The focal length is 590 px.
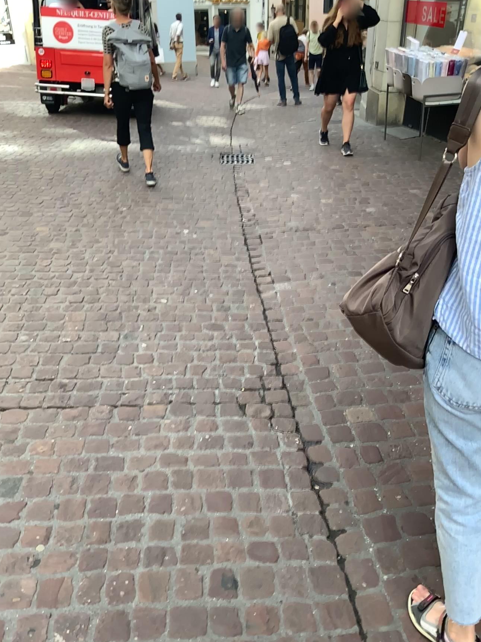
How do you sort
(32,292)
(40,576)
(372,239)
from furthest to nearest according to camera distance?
(372,239) → (32,292) → (40,576)

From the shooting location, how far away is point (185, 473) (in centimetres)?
212

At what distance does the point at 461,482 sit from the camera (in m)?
1.29

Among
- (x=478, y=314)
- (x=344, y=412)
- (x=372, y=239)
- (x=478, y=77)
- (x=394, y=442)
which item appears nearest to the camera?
(x=478, y=77)

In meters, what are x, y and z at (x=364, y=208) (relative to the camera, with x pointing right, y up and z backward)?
(1.03, 0.94, -4.96)

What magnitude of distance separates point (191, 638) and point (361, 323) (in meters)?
0.98

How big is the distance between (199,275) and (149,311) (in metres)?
0.58

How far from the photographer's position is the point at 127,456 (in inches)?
86.0

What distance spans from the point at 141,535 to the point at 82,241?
270cm

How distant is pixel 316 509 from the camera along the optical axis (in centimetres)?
200

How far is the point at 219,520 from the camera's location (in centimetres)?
193

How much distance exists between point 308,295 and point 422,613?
7.21 feet

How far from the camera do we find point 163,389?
2.58m

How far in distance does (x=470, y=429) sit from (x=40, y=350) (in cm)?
218

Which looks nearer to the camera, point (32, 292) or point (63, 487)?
point (63, 487)

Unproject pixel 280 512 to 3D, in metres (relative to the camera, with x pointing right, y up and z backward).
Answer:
(0.13, -0.64, -1.98)

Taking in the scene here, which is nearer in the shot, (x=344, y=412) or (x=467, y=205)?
(x=467, y=205)

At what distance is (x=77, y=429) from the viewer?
231cm

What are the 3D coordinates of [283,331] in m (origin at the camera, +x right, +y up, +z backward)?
(0.22, -0.05, -3.10)

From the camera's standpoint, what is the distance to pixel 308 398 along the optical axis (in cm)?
257

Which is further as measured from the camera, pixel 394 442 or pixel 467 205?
pixel 394 442

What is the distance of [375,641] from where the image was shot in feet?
5.17

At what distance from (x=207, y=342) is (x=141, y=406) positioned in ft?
2.04
